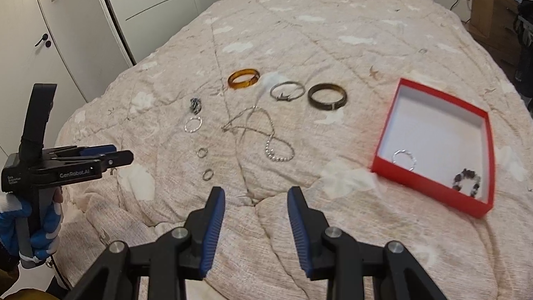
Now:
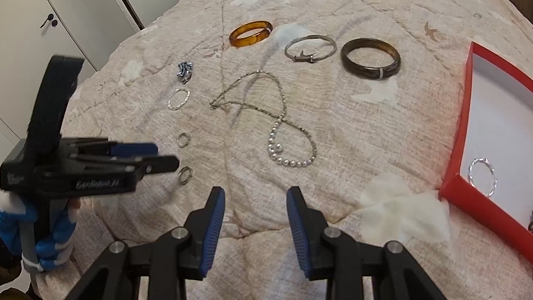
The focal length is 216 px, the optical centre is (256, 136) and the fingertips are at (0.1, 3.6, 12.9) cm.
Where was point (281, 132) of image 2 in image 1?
[272, 143]
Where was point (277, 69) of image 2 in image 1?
[266, 106]
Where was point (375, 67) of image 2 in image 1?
[329, 103]
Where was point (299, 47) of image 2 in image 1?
[280, 90]
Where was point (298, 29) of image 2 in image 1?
[278, 77]
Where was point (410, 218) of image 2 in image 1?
[350, 179]
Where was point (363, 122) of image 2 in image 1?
[321, 135]
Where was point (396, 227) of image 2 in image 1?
[342, 184]
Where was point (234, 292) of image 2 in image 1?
[254, 234]
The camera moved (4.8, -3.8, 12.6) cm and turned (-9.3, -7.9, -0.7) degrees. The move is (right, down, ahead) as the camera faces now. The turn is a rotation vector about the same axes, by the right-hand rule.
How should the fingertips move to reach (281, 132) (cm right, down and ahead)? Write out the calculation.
Match in image 1: (272, 143)
Lens distortion: small
With the camera's turn undone = (272, 143) rotated by (9.3, 7.9, 0.7) degrees = (303, 108)
Shift in y = 108 - 132 = -24 px
Pixels from centre = 108 - 136 = -28 px
Depth = (focal length × move down - pixels from centre × move ahead) / shift = (216 × (-3.8) - (-28) × 12.6) / (-24) = (-820.8 - (-352.8)) / (-24) = -468 / (-24) = 19.5 cm
Right of the camera = (x - centre x) × depth / focal length = (281 - 256) × 19.5 / 216 = 2.3 cm
Down from the camera = (y - centre y) × depth / focal length = (132 - 136) × 19.5 / 216 = -0.4 cm
From the fingertips = (right, down, depth) - fingertips = (2.3, -0.4, 19.5) - (0.1, 3.6, 12.9) = (2.2, -4.0, 6.6) cm
If I closed now, would that point be between the fingertips? no
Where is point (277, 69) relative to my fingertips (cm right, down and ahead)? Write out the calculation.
Match in image 1: (266, 106)
Lens distortion: small
With the camera's turn undone = (266, 106) rotated by (9.3, 7.9, 0.7) degrees = (298, 69)
Shift in x = 298 - 277 = 21 px
Pixels from centre = 298 - 256 = 42 px
Depth = (focal length × move right - pixels from centre × move ahead) / shift = (216 × 4.8 - 42 × 12.6) / 21 = (1036.8 - 529.2) / 21 = 507.6 / 21 = 24.2 cm
Right of the camera ≈ 2.5 cm
Down from the camera ≈ -7.8 cm
From the fingertips = (right, down, depth) - fingertips = (2.5, -7.8, 24.2) - (0.1, 3.6, 12.9) = (2.4, -11.4, 11.3) cm
If I closed now, would that point be between the fingertips? no
